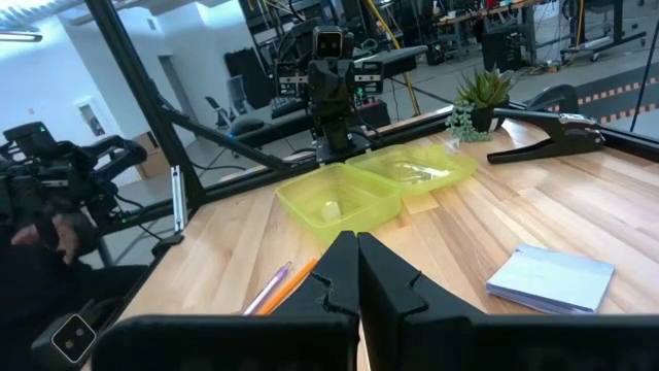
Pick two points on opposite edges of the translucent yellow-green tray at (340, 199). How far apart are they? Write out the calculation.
True span ≈ 14.9 cm
Edges: (296, 218), (388, 182)
Span in pixels = √((388 - 296)² + (218 - 182)²) = 99 px
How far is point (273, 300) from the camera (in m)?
0.383
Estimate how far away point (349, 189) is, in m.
0.593
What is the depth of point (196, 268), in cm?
51.4
